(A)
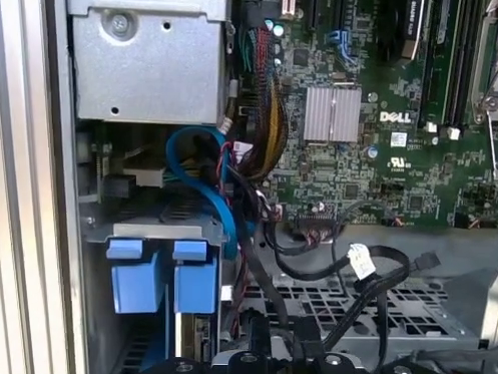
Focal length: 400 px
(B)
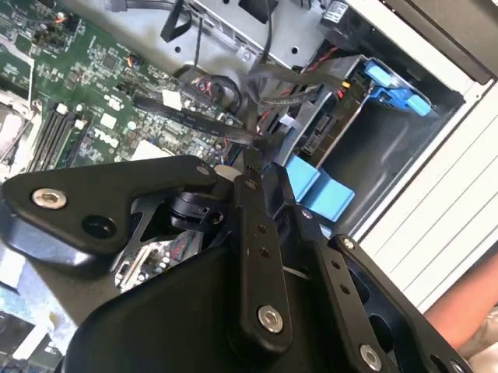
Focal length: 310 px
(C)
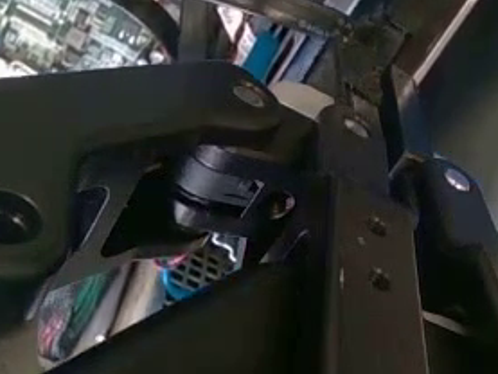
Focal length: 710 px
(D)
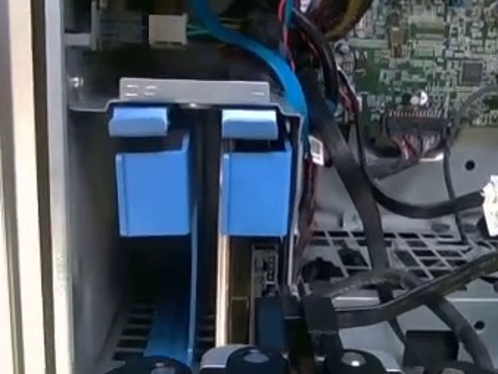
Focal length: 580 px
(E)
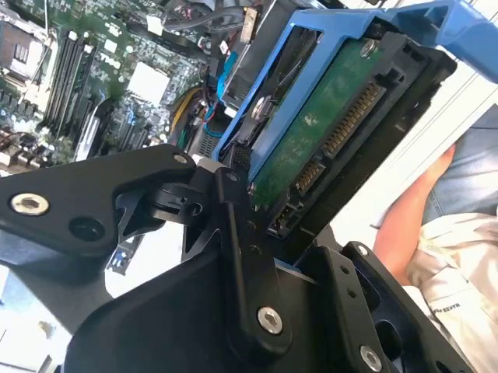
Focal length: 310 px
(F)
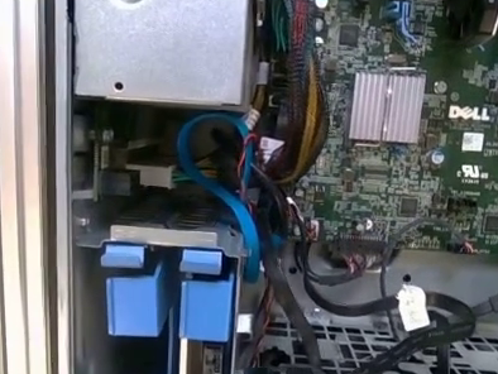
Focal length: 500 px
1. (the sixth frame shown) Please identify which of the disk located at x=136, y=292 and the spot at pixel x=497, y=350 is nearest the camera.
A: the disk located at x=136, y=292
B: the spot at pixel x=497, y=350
A
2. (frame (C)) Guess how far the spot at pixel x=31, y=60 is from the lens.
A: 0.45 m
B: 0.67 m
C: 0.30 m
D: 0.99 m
C
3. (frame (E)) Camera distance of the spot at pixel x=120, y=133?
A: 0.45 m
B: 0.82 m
A
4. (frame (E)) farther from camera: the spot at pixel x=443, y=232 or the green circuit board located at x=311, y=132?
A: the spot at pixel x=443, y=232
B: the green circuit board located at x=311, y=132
A
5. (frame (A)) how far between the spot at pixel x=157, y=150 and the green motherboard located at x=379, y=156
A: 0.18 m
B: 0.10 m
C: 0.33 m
A
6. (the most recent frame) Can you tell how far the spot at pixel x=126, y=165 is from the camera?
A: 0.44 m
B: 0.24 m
B
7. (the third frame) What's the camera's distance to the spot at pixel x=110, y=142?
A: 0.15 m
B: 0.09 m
B
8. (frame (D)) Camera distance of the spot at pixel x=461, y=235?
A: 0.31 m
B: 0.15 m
A
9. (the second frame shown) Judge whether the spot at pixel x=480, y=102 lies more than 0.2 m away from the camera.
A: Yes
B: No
A
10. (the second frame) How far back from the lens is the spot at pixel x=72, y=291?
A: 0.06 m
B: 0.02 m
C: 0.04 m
A
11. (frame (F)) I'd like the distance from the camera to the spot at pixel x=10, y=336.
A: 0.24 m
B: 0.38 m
B
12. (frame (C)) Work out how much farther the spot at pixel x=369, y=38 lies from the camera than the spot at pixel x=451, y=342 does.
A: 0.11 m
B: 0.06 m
B
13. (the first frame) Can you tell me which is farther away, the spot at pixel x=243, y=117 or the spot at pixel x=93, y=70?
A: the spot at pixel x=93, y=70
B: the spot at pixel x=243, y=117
B
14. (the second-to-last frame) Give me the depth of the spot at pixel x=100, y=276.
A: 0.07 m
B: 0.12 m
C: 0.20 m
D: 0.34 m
A
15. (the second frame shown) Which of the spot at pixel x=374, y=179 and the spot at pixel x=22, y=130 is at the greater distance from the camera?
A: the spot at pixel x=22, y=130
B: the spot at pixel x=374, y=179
A
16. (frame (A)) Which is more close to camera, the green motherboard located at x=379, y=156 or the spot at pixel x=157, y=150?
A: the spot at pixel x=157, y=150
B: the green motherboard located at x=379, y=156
A
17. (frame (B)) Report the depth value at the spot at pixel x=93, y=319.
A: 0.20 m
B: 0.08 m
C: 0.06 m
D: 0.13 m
C
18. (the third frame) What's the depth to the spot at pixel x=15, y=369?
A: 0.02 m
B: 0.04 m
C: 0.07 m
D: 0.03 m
C
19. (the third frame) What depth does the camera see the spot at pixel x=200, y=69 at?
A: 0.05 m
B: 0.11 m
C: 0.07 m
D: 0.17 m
B
